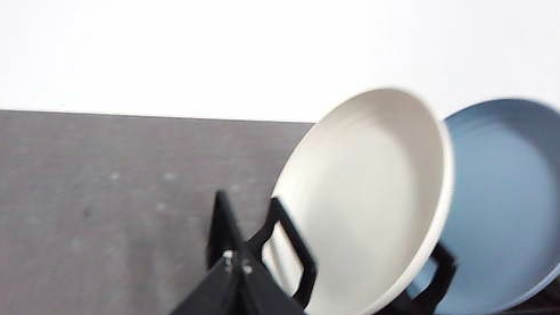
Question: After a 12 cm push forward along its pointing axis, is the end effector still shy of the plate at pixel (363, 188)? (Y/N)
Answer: Y

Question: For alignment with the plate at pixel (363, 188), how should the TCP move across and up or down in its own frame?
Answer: right 10.6 cm; down 10.1 cm

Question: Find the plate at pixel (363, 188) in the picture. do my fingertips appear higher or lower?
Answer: lower

